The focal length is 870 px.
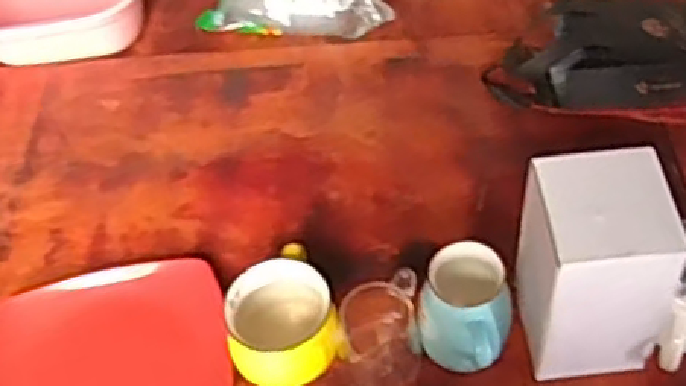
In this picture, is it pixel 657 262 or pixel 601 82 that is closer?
pixel 657 262

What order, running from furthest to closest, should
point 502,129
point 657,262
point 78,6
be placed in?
point 78,6 > point 502,129 > point 657,262

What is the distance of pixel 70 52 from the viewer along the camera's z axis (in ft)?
3.601

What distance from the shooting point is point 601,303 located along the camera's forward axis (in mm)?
672

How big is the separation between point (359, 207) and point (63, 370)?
11.99 inches

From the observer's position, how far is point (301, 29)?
3.531 feet

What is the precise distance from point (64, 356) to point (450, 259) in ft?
1.144

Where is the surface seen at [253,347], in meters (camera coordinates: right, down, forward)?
(-0.073, 0.131, 0.788)

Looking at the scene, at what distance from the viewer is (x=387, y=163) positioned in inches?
37.92

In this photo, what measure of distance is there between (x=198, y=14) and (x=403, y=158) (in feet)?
1.178

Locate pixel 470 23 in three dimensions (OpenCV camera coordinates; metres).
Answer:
(0.165, -0.220, 1.104)

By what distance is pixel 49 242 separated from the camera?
0.940 metres

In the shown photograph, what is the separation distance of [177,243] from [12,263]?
0.155 metres

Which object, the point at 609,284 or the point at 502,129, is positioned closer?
the point at 609,284

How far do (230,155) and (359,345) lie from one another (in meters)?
0.277

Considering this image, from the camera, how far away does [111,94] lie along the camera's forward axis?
3.474ft

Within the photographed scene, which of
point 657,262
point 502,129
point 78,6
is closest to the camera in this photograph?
point 657,262

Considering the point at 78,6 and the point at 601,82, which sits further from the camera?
the point at 78,6

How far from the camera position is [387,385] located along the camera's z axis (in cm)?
80.7

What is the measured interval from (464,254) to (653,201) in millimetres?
171

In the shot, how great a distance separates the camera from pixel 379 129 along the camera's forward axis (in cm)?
99.2

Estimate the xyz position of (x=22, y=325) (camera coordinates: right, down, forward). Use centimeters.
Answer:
(-27.7, 11.4, 84.4)

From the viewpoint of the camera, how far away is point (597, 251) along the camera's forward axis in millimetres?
643
